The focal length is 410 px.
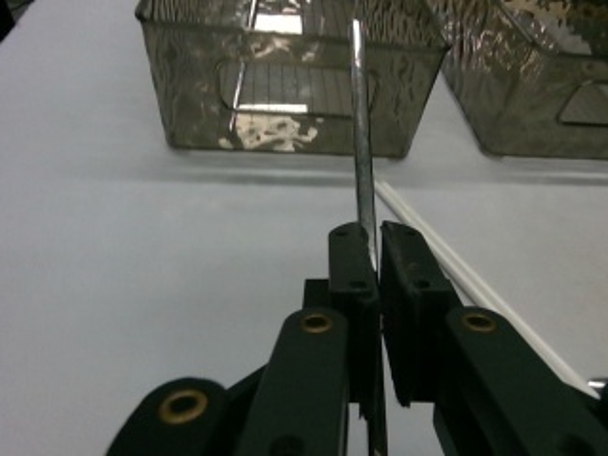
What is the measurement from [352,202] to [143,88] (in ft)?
0.547

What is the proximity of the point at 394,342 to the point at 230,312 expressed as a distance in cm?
11.4

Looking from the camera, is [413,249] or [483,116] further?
[483,116]

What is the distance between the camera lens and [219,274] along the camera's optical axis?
7.75 inches

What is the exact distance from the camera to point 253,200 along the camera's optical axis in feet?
0.752

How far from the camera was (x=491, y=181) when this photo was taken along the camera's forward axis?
0.257 m

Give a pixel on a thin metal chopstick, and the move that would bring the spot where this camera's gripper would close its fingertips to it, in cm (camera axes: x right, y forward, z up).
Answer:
(360,114), offset (-0.1, 2.1, 4.5)

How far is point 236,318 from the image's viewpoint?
18.3 cm

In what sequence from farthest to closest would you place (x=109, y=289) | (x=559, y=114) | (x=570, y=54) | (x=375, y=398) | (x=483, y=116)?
1. (x=483, y=116)
2. (x=559, y=114)
3. (x=570, y=54)
4. (x=109, y=289)
5. (x=375, y=398)

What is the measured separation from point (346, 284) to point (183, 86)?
0.176 meters

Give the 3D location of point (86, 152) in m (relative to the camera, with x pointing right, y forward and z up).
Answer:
(-0.122, 0.242, 0.042)

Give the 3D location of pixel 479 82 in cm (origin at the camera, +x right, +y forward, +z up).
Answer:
(12.2, 27.6, 10.1)

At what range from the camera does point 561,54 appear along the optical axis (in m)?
0.213

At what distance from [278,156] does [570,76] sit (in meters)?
0.176

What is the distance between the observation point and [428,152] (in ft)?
0.887

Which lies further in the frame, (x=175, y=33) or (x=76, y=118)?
(x=76, y=118)

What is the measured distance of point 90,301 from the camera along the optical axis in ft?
0.601

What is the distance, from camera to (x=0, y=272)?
0.619ft
